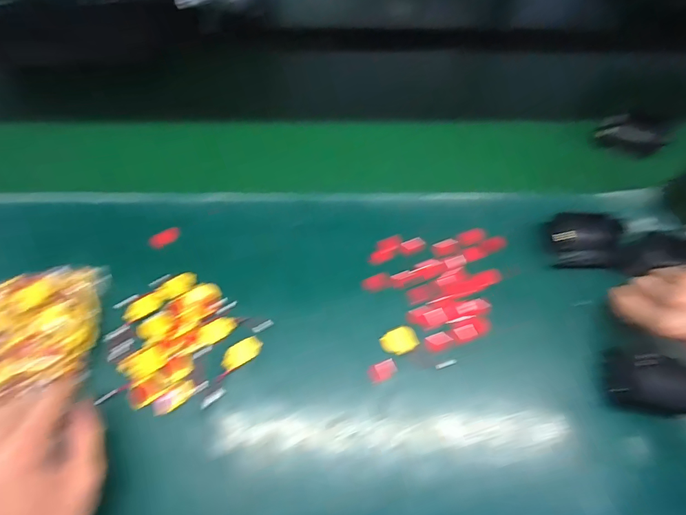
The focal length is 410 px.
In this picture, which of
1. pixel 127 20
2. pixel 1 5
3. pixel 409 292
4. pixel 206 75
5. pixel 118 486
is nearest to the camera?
pixel 118 486

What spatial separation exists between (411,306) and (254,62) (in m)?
0.628

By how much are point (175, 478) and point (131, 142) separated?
57.4cm

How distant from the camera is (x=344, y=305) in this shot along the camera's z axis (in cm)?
39.4

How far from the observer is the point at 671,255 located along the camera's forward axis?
38.5 cm

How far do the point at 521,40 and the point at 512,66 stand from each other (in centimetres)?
4.0

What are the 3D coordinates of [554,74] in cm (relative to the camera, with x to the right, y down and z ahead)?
(32.4, -28.1, 62.4)

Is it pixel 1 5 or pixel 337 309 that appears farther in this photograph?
pixel 1 5

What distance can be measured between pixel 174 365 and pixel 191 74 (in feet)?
2.007

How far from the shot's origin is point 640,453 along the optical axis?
359mm

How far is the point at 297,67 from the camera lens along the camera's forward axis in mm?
803

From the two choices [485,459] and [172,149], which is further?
[172,149]

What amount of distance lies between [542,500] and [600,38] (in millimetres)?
587

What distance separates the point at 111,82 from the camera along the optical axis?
2.329ft

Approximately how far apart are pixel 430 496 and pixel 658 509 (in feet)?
0.632

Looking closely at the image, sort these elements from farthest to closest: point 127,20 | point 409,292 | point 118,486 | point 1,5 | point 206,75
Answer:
1. point 206,75
2. point 127,20
3. point 1,5
4. point 409,292
5. point 118,486

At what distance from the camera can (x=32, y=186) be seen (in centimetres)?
59.5

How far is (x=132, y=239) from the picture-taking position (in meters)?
0.431

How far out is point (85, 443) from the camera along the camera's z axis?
0.987 ft

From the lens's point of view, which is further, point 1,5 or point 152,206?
point 1,5

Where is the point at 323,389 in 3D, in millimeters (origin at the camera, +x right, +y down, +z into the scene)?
(-17, 116, 359)

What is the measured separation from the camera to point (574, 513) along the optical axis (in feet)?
1.085

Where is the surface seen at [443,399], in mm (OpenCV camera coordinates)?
(89, 127, 362)
